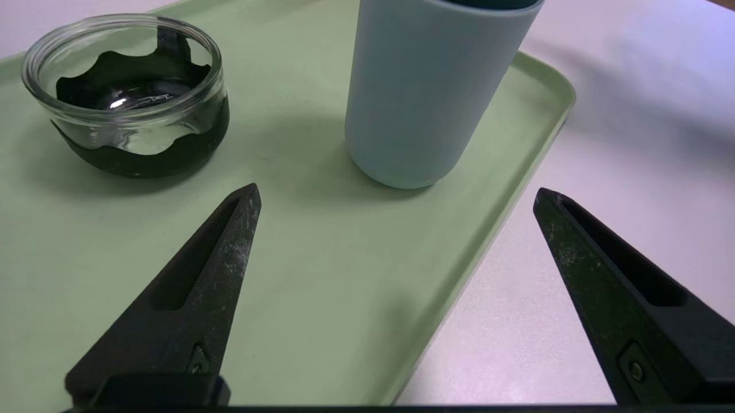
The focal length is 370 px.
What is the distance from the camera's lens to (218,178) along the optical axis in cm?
19.4

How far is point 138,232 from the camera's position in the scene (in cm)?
16.9

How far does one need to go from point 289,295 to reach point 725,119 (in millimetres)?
399

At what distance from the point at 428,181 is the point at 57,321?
0.174 m

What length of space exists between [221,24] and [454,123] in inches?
8.41

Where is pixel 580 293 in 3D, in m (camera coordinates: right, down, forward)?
(0.056, 0.022, 0.097)

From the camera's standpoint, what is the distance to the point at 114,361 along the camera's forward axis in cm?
6.3

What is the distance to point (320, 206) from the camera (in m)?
0.195

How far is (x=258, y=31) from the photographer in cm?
28.1

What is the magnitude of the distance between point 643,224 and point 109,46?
0.319m

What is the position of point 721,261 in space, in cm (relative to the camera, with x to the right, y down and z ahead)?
(21.2, 3.2, 22.0)

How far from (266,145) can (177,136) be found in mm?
58

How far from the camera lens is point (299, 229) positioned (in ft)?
0.604

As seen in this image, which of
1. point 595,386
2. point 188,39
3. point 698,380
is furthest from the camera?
point 188,39

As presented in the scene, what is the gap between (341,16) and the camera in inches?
12.40

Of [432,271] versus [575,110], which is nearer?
[432,271]

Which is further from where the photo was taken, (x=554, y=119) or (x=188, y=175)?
(x=554, y=119)

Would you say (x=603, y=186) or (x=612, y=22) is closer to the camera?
(x=603, y=186)

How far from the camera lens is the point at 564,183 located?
0.784 feet

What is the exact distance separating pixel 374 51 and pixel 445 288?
0.111 meters

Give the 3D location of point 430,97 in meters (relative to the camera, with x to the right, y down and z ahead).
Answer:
(0.026, -0.045, 0.149)

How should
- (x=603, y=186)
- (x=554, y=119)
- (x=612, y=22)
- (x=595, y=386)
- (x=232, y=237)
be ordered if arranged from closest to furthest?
(x=232, y=237) < (x=595, y=386) < (x=603, y=186) < (x=554, y=119) < (x=612, y=22)

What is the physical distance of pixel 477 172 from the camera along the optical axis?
0.229 m
